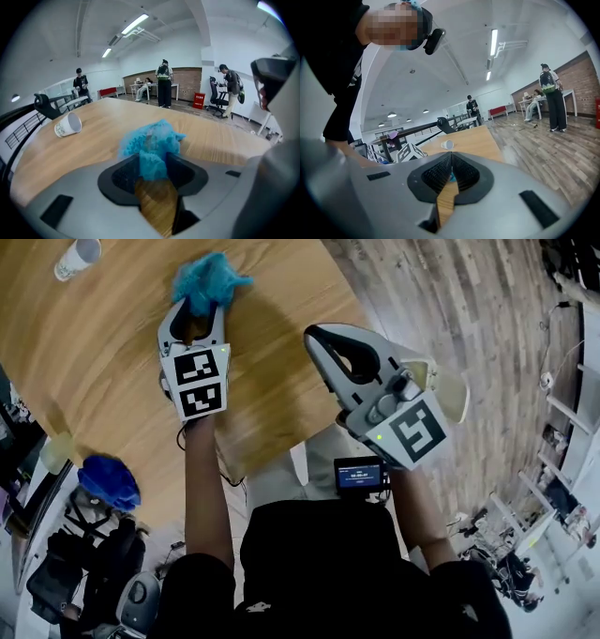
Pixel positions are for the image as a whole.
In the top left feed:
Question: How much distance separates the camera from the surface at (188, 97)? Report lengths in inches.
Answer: 106.3 in

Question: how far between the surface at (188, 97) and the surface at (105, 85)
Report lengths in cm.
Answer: 540.8 cm

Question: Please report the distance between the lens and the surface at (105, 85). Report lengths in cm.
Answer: 438.0 cm

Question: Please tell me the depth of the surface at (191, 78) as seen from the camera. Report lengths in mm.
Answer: 2317 mm

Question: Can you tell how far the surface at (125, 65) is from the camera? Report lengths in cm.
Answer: 407.4 cm

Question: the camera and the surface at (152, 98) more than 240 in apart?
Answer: No

